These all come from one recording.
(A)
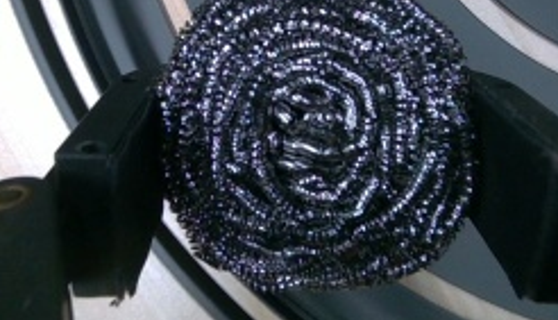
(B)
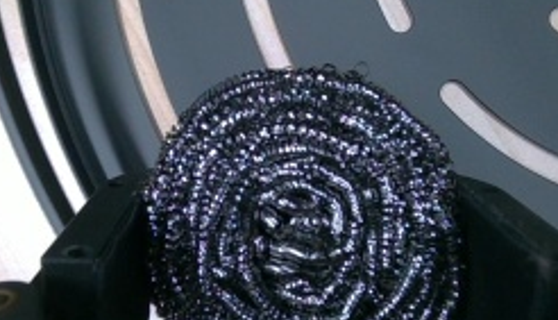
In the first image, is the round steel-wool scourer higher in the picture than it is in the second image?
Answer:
yes
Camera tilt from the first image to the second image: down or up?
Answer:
up
